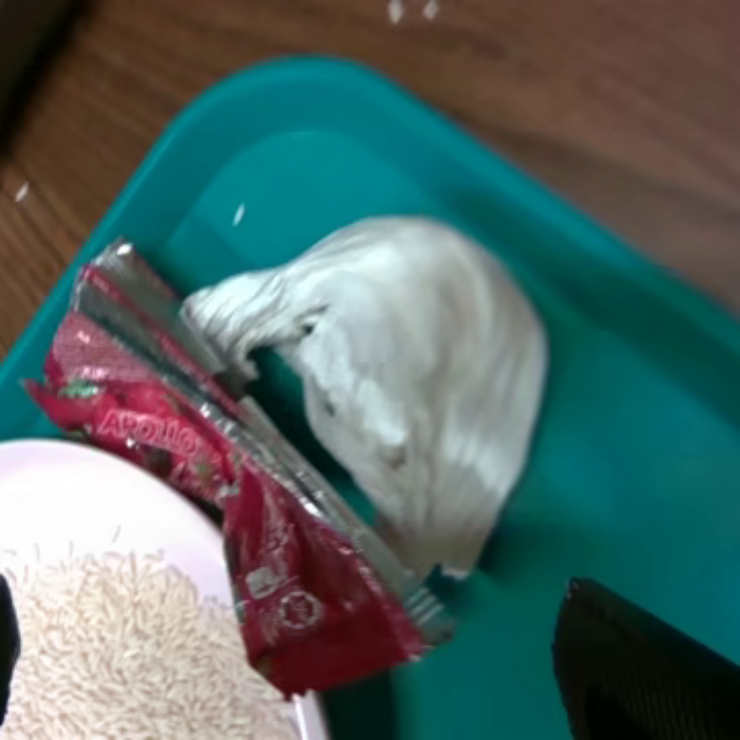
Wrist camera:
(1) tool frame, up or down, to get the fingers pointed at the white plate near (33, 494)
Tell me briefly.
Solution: It's down.
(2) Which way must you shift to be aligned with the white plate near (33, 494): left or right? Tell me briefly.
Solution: Confirmed: left.
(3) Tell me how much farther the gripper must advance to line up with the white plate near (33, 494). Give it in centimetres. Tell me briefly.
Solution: About 10.1 cm.
